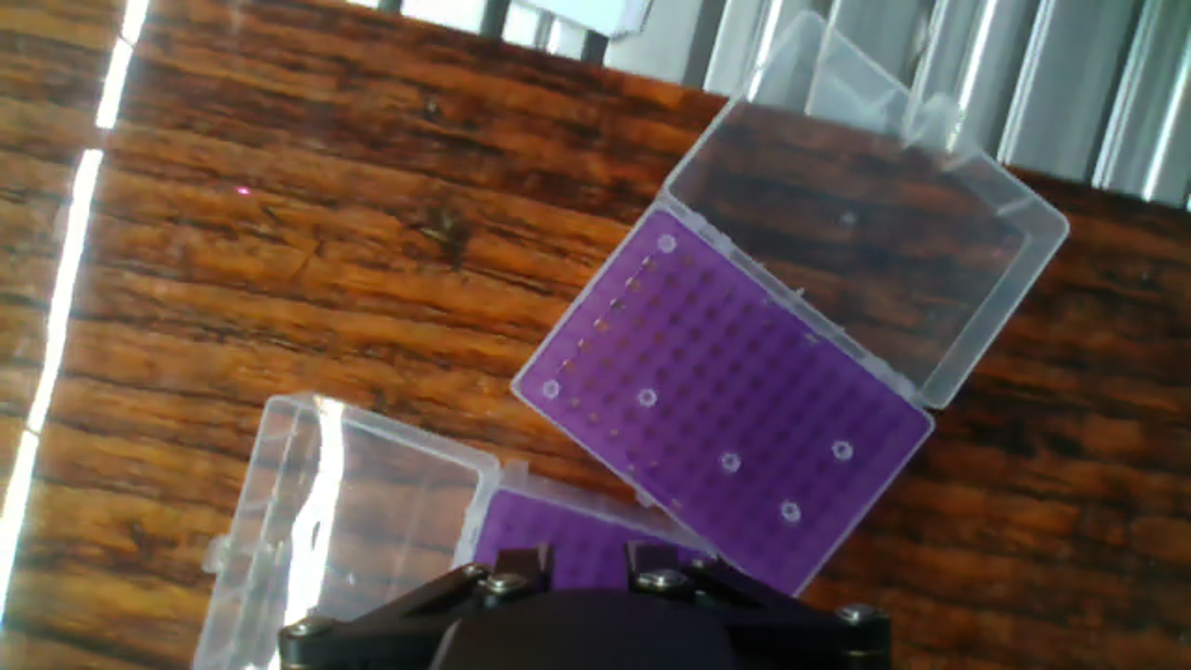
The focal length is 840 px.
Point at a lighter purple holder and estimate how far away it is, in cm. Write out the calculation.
Pixel: (754, 434)
Edge pixels: (583, 296), (862, 516)
Span in the image = √((862 − 583)² + (516 − 296)²) = 355 px
Physical span ≈ 12.0 cm
Depth = focal length × physical span / span in the image = 840 × 12.0 / 355 = 28.4 cm
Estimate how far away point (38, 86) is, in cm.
32.5
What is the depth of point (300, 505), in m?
0.33
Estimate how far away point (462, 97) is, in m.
0.32
